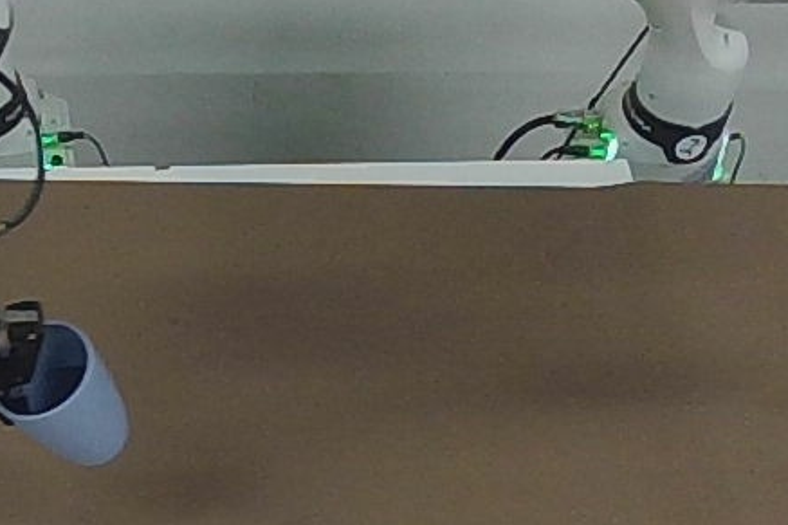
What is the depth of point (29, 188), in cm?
123.2
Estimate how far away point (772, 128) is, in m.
2.03
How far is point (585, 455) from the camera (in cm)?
104.2
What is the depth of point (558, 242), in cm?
120.3
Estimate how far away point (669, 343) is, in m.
1.11
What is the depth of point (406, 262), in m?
1.18
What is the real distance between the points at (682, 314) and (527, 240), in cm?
18.3
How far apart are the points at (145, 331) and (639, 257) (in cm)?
52.8
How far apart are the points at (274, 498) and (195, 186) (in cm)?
41.3
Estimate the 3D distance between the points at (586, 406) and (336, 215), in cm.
34.7
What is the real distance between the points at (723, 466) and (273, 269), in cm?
48.8
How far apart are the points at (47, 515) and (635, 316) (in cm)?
61.6
